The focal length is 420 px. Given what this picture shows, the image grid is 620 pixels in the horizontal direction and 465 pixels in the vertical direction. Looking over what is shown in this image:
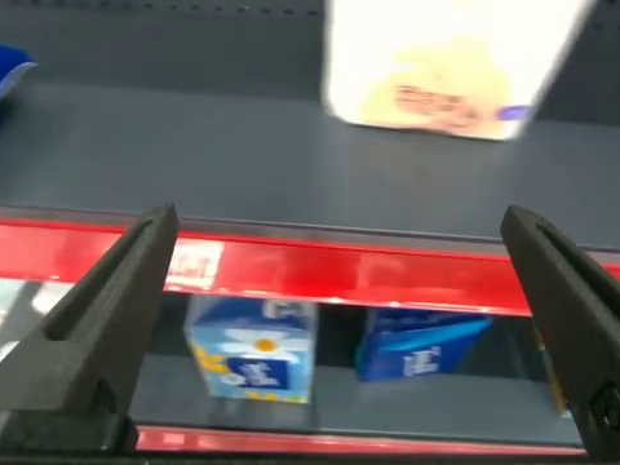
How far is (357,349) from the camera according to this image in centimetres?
63.3

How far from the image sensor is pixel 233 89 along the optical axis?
0.360 m

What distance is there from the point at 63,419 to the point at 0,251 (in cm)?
25.1

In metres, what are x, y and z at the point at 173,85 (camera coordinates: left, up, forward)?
(0.117, 0.126, 0.361)

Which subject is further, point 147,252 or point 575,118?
point 575,118

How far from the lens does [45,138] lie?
305 millimetres

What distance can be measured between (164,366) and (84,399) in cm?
62.3

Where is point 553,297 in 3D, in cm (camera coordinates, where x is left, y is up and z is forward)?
(-5.6, -1.5, 9.7)

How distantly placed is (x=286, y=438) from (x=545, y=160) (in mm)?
479

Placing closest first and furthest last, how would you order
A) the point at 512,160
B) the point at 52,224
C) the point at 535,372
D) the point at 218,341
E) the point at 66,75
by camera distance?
the point at 52,224 < the point at 512,160 < the point at 66,75 < the point at 218,341 < the point at 535,372

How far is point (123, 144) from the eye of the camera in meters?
0.305

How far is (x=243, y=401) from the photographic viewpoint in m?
0.604

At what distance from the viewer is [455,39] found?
10.62 inches

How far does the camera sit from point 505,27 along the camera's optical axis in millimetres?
261

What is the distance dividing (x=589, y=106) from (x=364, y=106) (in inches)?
8.24

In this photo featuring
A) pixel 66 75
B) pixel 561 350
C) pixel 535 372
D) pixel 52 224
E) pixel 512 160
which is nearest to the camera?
pixel 561 350

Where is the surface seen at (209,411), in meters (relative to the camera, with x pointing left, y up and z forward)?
(0.142, -0.254, 0.595)

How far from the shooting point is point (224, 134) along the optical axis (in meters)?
0.318

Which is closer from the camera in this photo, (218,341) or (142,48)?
(142,48)

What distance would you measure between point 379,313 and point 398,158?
0.894 feet

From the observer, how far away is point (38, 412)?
0.061m

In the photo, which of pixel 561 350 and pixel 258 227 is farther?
pixel 258 227

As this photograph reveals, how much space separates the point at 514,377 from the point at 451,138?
0.478 meters
